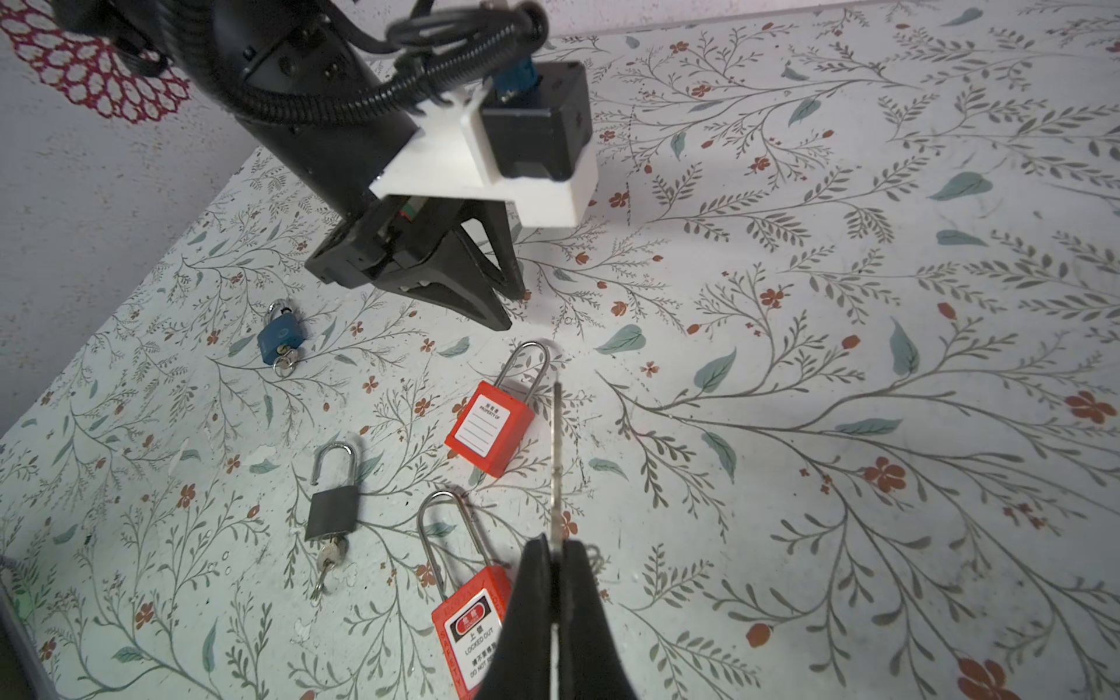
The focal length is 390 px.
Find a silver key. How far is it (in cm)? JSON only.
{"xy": [332, 552], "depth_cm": 25.5}
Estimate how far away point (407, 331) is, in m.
0.333
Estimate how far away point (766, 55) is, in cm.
35.2
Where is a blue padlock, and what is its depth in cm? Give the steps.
Position in the image: (282, 336)
Edges: (271, 365), (291, 310)
Apparent size = sqrt((291 - 271)**2 + (365 - 310)**2) = 59 px
Real size ~ 5.1 cm
Distance = focal length * real size / apparent size = 390 * 5.1 / 59 = 33.7 cm
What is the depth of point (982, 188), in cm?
23.9
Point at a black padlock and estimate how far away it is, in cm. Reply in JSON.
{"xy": [332, 516], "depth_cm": 26.0}
